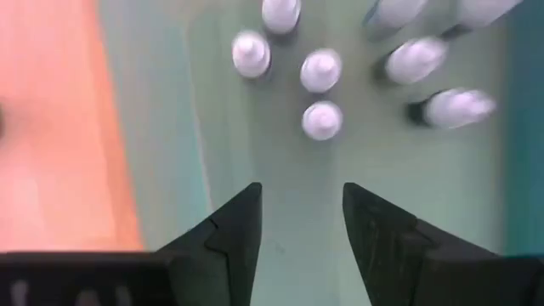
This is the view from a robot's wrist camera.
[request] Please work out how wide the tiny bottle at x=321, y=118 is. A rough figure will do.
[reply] 2 cm.
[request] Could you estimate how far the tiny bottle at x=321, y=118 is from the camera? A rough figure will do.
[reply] 12 cm.
